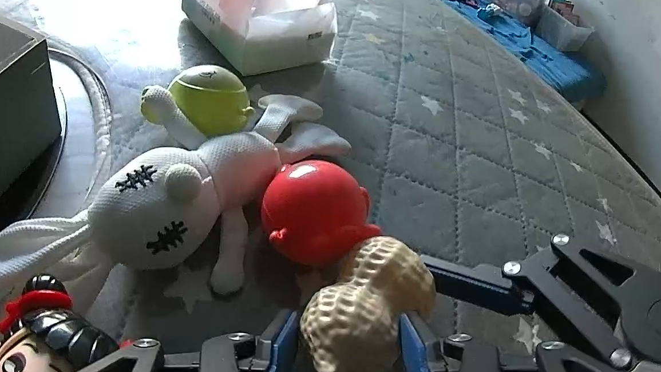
Q1. Going left to right through the image, is the red toy @ 314,209 the first of the red toy @ 314,209 and the quilted worktop @ 463,135 you would count?
A1. Yes

Q2. To place a cup beside the red toy @ 314,209 on the side away from the quilted worktop @ 463,135, should it go left or right of the red toy @ 314,209 in the image?
A2. Left

Q3. In a camera coordinate system whose z axis points into the scene, would the red toy @ 314,209 sit at a higher z than the quilted worktop @ 463,135?
A3. No

